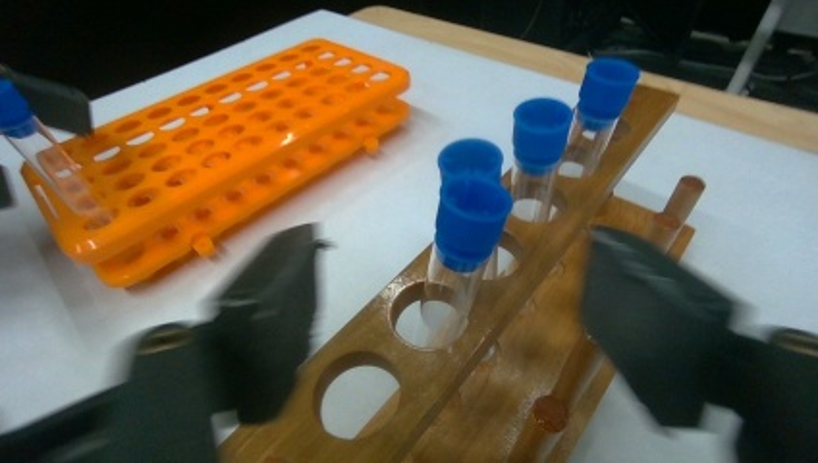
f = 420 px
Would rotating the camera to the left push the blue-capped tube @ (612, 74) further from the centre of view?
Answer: yes
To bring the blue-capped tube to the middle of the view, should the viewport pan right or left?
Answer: right
